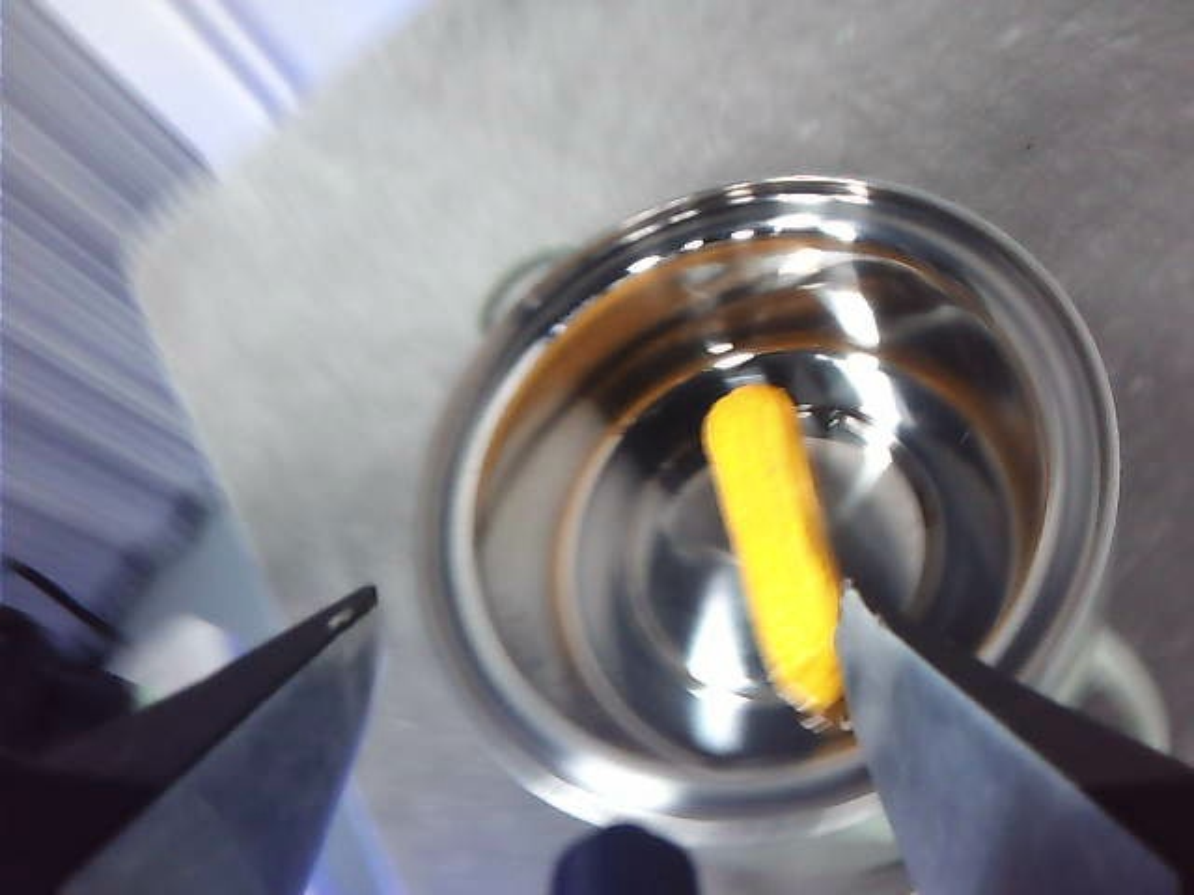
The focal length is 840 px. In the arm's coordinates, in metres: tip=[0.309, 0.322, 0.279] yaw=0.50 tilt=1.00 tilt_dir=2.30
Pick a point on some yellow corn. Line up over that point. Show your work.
Yellow corn: pixel (775, 543)
Going straight down, the gripper lands at: (819, 853)
Gap right in the image ≈ 0.006 m (measured in the arm's xy plane; from this camera angle, the point appears left of the landing spot)
Gap up in the image ≈ 0.097 m
Image right, in the arm's axes = (cos(yaw), sin(yaw)) = (cos(0.50), sin(0.50)) = (0.878, 0.479)
Image up, in the arm's axes = (-sin(yaw), cos(yaw)) = (-0.479, 0.878)
Move = gap right · image right + gap up · image up = 0.006 · (0.878, 0.479) + 0.097 · (-0.479, 0.878) = (-0.041, 0.088) m
Goal = tip + move = (0.309, 0.322) + (-0.041, 0.088) = (0.268, 0.410) m
Distance to move = √((-0.041)² + 0.088²) = 0.097 m
Lined up already (within 0.02 m)? 0.097 ≥ 0.02, so no
